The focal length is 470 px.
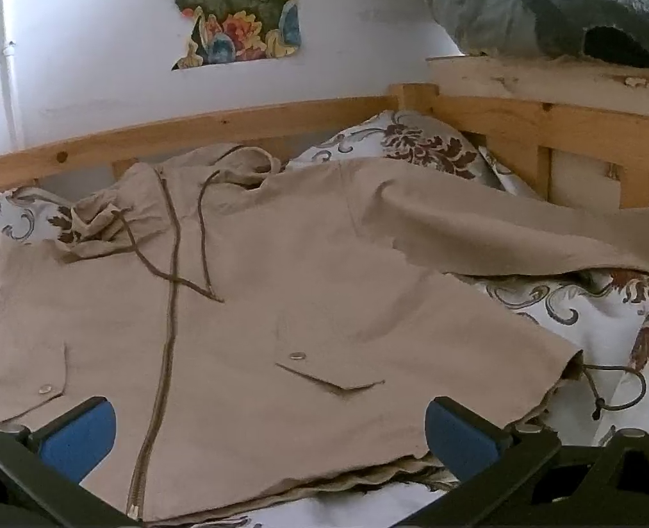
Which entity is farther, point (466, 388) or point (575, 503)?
point (466, 388)

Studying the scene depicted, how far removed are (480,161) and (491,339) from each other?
1.225ft

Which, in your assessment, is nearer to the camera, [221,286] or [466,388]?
[466,388]

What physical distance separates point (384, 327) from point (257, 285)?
0.533 ft

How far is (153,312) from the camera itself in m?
0.495

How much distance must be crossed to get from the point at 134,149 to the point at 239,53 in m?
0.262

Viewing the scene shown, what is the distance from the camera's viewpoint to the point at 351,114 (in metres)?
0.832

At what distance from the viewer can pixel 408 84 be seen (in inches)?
32.45

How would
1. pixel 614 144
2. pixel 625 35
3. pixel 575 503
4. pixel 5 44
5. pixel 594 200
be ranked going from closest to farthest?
pixel 575 503 < pixel 625 35 < pixel 614 144 < pixel 594 200 < pixel 5 44

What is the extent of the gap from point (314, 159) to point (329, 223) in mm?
187

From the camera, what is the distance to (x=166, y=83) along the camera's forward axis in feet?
2.599

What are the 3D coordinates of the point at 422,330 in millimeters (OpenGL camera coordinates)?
(86, -57, -410)

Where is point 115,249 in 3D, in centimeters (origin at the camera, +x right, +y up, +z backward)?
(-29.6, 2.2, -63.3)

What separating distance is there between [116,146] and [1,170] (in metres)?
0.220

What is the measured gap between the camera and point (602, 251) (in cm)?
38.8

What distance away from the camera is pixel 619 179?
45.7 cm

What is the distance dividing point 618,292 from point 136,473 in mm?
379

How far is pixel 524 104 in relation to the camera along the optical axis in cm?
57.8

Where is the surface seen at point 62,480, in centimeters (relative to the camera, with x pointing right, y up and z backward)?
(-4.2, -3.5, -6.3)

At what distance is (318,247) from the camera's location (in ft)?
1.858

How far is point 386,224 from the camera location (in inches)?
21.62

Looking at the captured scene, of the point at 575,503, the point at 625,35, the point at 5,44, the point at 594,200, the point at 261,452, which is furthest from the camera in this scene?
the point at 5,44

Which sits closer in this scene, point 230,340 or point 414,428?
point 414,428
